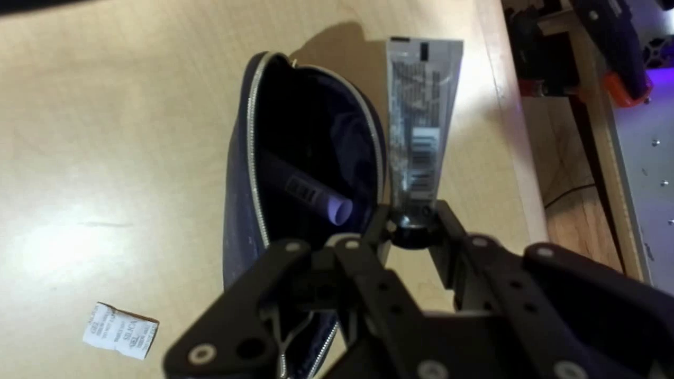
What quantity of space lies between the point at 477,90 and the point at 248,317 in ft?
0.94

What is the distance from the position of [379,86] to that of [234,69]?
0.11 metres

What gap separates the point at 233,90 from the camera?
29.7 cm

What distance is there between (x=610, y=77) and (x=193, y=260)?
37.9 cm

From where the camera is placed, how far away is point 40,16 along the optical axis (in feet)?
0.89

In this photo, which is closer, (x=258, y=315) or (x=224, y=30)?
(x=258, y=315)

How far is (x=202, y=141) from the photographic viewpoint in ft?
0.98

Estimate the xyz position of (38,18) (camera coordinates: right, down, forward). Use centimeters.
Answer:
(-20.7, -11.9, 27.2)

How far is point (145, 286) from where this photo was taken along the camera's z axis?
0.31m

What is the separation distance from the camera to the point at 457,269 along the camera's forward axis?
134 millimetres

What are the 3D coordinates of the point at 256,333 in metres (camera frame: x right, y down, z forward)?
(-0.018, 0.032, 0.087)

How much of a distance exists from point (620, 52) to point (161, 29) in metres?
0.35

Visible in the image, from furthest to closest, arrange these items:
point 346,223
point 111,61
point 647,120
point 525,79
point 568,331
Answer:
1. point 525,79
2. point 647,120
3. point 111,61
4. point 346,223
5. point 568,331

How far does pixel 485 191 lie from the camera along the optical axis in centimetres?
33.4

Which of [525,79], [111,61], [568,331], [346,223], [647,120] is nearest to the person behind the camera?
[568,331]

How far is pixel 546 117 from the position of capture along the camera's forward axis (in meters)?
1.31

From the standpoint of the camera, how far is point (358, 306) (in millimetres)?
101

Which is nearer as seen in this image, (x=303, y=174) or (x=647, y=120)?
(x=303, y=174)

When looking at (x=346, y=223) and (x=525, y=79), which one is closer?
(x=346, y=223)

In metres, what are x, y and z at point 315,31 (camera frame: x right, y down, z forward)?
(-0.017, -0.120, 0.295)

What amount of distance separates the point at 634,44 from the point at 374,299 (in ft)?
1.11

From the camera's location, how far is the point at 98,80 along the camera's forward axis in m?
0.28

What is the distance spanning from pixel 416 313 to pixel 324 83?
18.2cm
